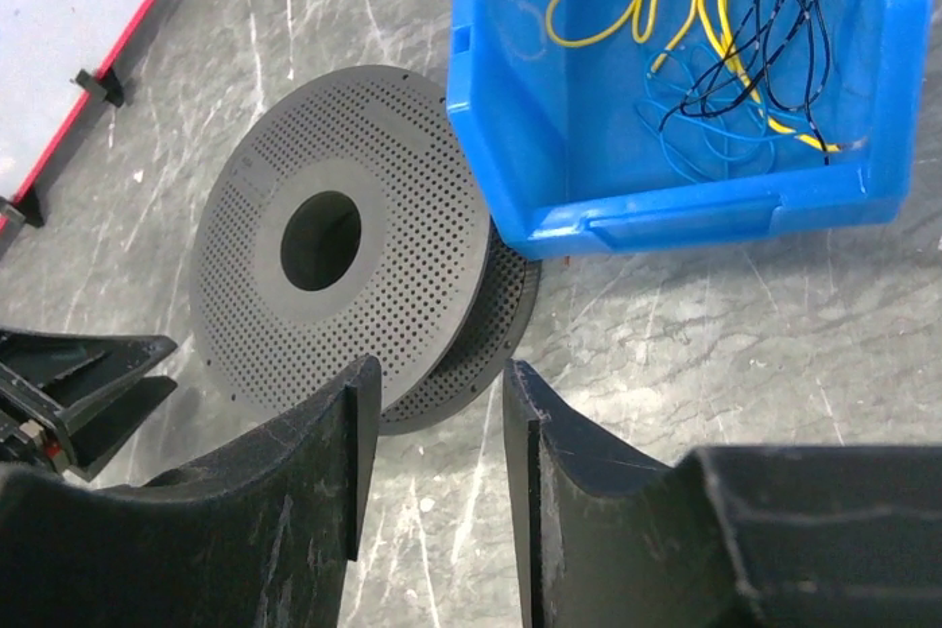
How far from the tips of my gripper is the perforated disc at x=344, y=236? Distance from the fingertips to the perforated disc at x=344, y=236: 8.1 inches.
